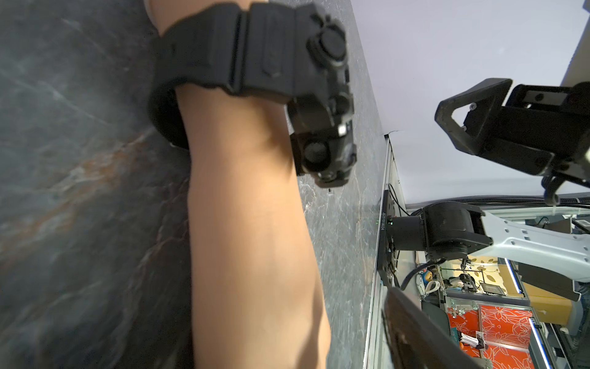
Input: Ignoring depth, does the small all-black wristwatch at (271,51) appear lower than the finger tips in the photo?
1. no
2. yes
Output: 1.
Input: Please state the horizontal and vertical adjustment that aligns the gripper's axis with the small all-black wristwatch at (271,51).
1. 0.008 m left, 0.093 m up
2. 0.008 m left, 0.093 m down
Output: 1.
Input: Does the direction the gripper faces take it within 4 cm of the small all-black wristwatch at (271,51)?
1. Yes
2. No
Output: 2.
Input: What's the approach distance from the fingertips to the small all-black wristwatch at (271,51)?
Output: 0.009 m.
